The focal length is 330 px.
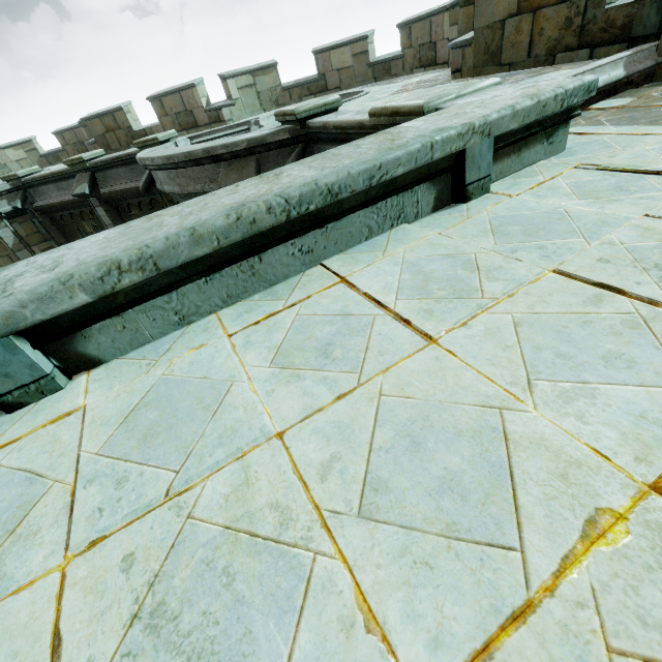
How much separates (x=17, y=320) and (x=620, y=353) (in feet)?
8.92

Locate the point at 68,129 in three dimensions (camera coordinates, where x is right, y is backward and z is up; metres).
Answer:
(-14.15, -17.86, 10.86)

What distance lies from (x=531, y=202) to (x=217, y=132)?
10.9 meters

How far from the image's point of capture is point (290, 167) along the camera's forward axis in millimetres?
2596

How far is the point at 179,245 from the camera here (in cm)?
185

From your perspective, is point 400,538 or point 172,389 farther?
point 172,389

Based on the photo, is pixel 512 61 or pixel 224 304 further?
pixel 512 61

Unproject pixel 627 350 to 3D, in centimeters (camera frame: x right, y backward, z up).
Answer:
(116, -129, -7)

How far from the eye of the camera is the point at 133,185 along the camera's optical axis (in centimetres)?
1089

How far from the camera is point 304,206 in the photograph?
209cm

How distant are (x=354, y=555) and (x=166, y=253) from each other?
170 centimetres

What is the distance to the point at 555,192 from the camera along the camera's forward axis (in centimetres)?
254

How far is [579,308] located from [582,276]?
256mm

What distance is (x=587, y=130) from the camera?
3514 millimetres

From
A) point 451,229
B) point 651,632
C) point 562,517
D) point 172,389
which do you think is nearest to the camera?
point 651,632

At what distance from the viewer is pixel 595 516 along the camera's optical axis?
903 millimetres

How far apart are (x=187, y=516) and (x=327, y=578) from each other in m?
0.55

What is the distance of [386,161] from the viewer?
222 centimetres

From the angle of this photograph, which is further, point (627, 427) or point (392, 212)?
point (392, 212)

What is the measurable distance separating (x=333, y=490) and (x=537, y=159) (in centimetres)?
348

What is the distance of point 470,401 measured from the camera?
1268 mm

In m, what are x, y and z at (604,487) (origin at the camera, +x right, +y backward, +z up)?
(0.79, -0.95, -0.45)

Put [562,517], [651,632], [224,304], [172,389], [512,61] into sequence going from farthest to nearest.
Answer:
[512,61] → [224,304] → [172,389] → [562,517] → [651,632]
